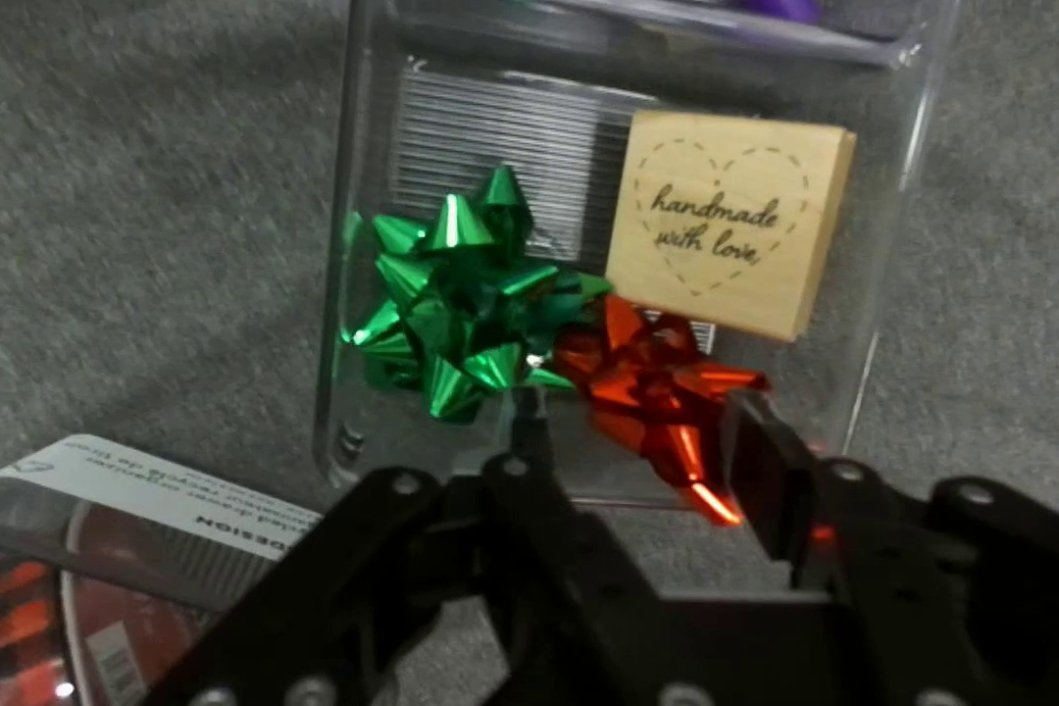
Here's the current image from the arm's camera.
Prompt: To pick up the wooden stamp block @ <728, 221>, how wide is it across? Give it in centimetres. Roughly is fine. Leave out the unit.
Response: 5

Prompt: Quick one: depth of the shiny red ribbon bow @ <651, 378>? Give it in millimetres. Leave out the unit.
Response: 176

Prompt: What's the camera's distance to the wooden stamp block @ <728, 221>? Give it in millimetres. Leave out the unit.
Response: 178

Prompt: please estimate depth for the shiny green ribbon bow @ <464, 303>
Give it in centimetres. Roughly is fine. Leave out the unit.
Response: 18

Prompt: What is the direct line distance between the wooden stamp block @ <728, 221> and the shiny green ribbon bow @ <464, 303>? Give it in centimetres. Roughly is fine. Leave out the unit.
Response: 7

